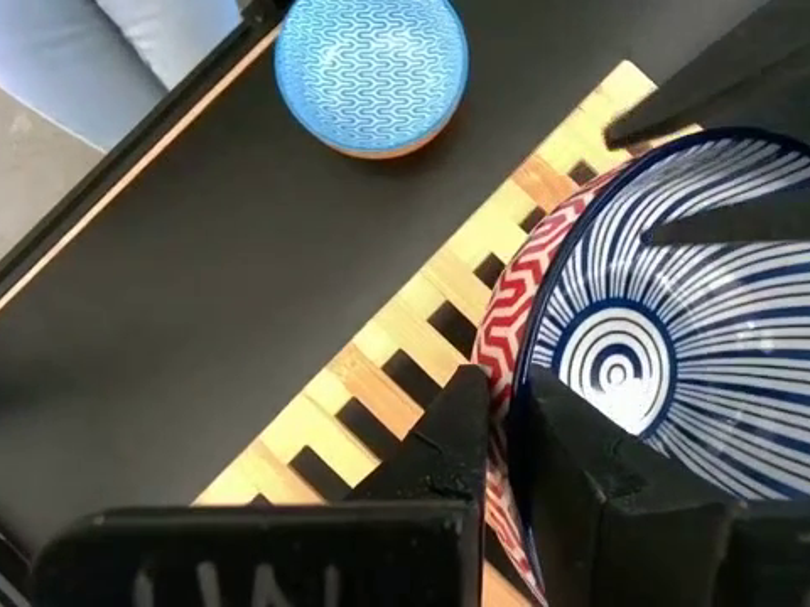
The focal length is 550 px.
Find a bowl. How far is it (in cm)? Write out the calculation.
Position in the image: (372, 56)
Opposite edges: (277, 79), (464, 79)
Size in the image = 464 - 277 = 187 px
Actual size ≈ 12.0 cm
Depth = focal length × actual size / size in the image = 550 × 12.0 / 187 = 35.3 cm
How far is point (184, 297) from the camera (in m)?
0.38
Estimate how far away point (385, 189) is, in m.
0.40
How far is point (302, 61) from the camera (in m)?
0.36
